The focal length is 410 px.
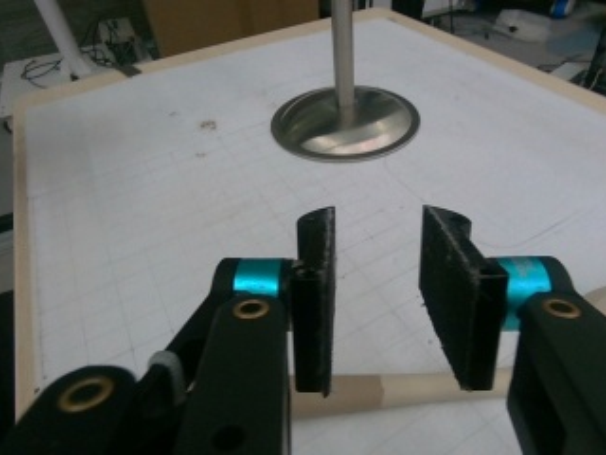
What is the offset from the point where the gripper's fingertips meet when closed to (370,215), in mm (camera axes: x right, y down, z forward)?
(33, -16, 197)

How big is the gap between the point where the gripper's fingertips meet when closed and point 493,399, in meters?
0.14

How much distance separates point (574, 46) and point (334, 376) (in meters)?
2.59

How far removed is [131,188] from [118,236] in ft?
0.20

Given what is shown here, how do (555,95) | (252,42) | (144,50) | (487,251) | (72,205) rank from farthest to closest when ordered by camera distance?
(144,50)
(252,42)
(555,95)
(72,205)
(487,251)

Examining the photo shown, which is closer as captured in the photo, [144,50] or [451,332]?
[451,332]

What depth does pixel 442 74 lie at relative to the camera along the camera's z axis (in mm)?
470

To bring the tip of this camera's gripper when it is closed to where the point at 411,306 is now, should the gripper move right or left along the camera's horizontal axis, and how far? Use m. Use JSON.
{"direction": "right", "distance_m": 0.048}

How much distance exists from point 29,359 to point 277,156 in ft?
0.77

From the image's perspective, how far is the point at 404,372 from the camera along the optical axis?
0.21 meters

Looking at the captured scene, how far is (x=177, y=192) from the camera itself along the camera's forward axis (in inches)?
13.94

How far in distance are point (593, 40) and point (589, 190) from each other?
97.52 inches

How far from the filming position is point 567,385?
0.05 m

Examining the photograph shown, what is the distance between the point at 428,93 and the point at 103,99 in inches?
14.91

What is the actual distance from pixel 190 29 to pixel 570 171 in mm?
1838

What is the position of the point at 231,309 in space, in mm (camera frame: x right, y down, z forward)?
(-11, 13, 64)

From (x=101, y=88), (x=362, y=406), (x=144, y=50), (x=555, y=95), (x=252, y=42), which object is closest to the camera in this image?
(x=362, y=406)

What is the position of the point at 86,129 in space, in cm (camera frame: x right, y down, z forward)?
(-22.8, -10.3, 45.4)

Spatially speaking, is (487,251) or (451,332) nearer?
(451,332)

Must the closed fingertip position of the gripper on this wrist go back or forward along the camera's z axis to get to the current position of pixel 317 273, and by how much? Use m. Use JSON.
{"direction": "back", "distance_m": 0.039}

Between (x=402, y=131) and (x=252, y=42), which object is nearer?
(x=402, y=131)

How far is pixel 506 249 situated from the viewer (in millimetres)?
268

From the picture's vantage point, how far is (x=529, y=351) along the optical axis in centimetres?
6.3

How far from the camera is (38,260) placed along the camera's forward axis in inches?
12.33

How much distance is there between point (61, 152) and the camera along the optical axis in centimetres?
42.3

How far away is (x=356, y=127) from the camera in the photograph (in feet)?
1.28

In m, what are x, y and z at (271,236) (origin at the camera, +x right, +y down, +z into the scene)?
(-0.022, 0.006, 0.303)
